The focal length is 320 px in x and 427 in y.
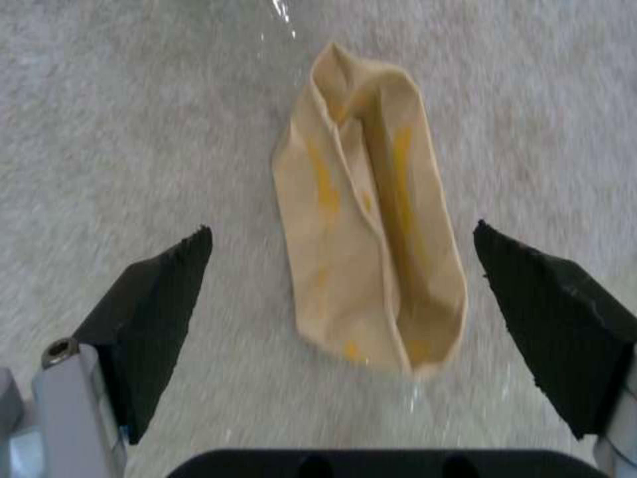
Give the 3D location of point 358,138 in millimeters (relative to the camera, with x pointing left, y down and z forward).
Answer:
(-34, -63, 285)

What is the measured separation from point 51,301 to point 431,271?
261 millimetres

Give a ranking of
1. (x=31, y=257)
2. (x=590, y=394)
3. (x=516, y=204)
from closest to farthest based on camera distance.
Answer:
(x=590, y=394)
(x=31, y=257)
(x=516, y=204)

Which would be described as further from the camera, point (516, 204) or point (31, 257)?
point (516, 204)

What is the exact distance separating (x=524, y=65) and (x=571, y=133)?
8.2 centimetres

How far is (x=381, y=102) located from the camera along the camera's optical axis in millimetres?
251

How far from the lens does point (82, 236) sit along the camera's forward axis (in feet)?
0.738

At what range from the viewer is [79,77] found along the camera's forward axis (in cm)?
24.1

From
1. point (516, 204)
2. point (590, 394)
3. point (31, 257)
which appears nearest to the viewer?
point (590, 394)

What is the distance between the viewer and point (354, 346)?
0.720ft

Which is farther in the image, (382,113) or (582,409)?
(382,113)

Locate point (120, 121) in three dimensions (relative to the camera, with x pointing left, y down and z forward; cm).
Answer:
(15.1, -6.4, 24.4)

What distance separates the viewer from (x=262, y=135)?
273 millimetres

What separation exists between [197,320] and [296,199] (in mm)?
101

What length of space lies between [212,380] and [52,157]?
0.163 m

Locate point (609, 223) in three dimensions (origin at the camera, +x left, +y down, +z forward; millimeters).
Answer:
(-332, -8, 371)

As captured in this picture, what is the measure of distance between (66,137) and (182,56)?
3.81 inches

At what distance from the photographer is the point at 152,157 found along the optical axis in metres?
0.246

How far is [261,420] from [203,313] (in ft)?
0.239

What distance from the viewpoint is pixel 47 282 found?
21.5 cm

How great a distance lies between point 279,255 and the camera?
0.260 metres

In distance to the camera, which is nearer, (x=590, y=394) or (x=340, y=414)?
(x=590, y=394)

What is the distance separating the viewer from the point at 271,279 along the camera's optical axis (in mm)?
255
